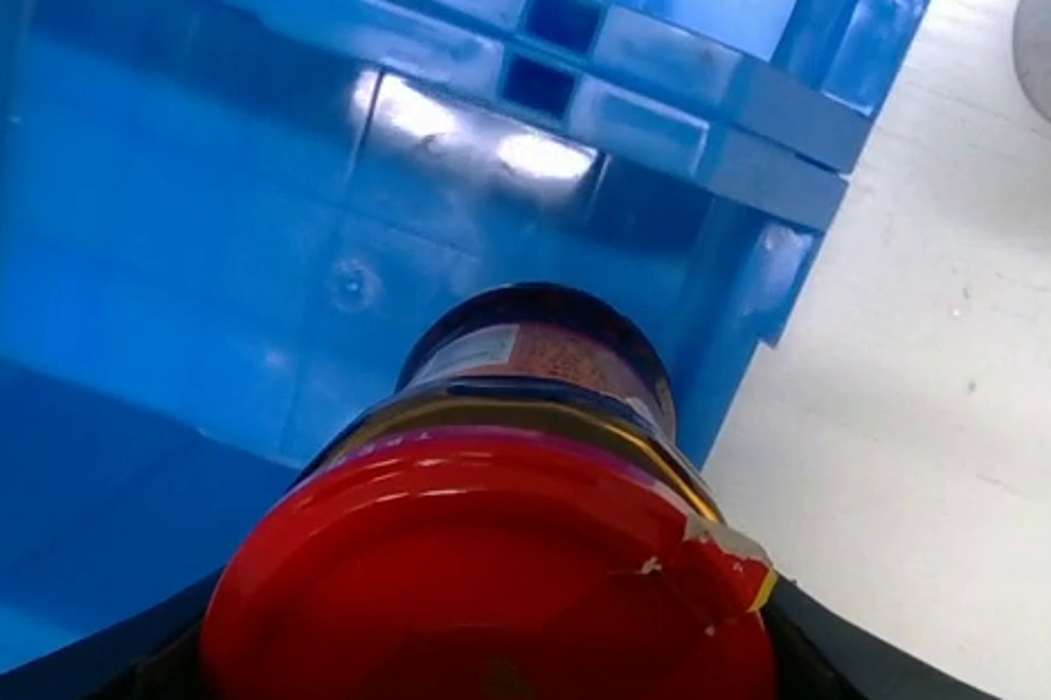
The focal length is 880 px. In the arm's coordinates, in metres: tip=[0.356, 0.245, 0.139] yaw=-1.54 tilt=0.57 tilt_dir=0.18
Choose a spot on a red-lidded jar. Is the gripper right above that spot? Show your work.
Red-lidded jar: at (491, 665)
Spot straight below the gripper: (507, 552)
Gap right in the image ≈ 0.005 m
Gap up in the image ≈ 0.011 m (measured in the arm's xy plane; from this camera angle, the point appears below the landing spot)
Image right, in the arm's axes = (cos(yaw), sin(yaw)) = (cos(-1.54), sin(-1.54)) = (0.031, -1.000)
Image up, in the arm's axes = (-sin(yaw), cos(yaw)) = (1.000, 0.031)
Move = gap right × image right + gap up × image up = 0.005 × (0.031, -1.000) + 0.011 × (1.000, 0.031) = (0.011, -0.005) m
Target = tip + move = (0.356, 0.245) + (0.011, -0.005) = (0.367, 0.240) m
Length of the move = √(0.011² + (-0.005)²) = 0.012 m
Lined up (within 0.02 m)? 0.012 < 0.02, so yes
